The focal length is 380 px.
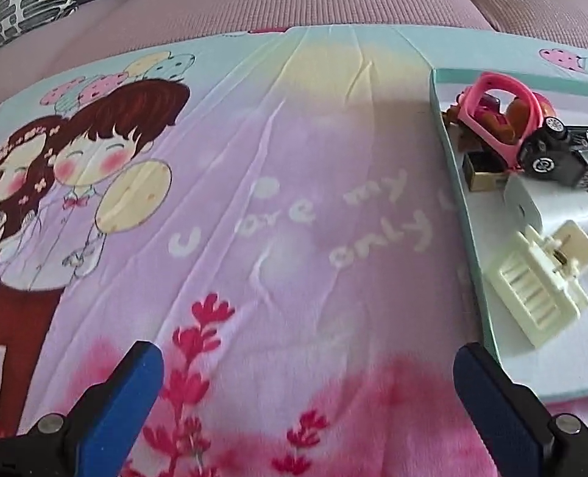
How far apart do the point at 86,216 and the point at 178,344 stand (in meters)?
0.14

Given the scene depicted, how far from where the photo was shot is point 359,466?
13.6cm

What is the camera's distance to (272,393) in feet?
0.53

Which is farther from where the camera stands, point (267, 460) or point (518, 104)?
point (518, 104)

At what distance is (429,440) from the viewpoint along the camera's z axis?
0.14m

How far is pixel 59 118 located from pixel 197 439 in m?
0.36

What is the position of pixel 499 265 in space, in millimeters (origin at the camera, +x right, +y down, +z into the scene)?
(101, 13, 165)

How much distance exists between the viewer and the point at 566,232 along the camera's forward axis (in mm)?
134

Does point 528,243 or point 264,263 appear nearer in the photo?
point 528,243

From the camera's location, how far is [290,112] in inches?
10.91

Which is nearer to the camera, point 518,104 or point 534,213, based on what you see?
point 534,213

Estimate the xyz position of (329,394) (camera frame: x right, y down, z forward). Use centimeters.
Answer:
(1.6, 7.0, 15.8)

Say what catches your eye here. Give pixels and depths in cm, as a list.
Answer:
- cartoon-print blanket [246, 220]: 22.5 cm

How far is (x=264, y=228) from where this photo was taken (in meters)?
0.22

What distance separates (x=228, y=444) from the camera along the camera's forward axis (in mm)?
149

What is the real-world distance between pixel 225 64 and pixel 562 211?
0.32 m

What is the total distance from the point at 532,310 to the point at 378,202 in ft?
0.36

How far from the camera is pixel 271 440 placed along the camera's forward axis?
0.15 metres
